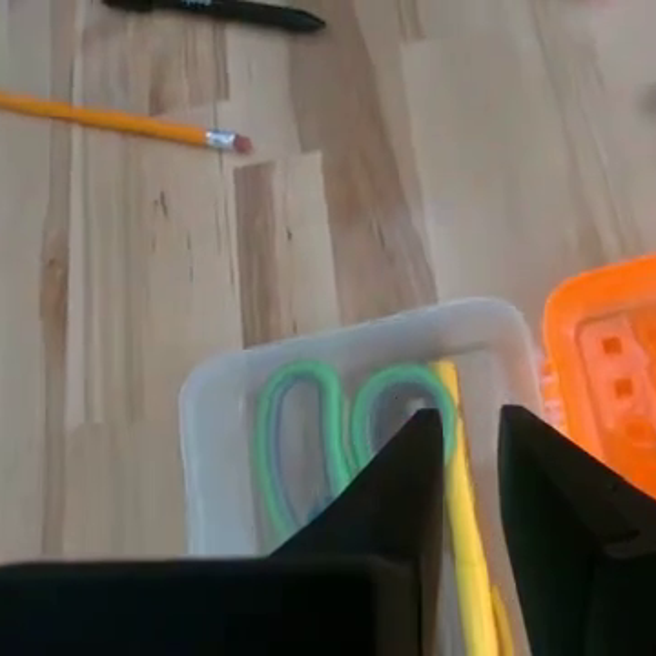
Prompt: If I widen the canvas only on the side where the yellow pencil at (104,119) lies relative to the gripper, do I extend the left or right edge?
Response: left

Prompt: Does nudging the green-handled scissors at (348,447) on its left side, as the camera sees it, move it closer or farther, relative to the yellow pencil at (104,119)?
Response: farther

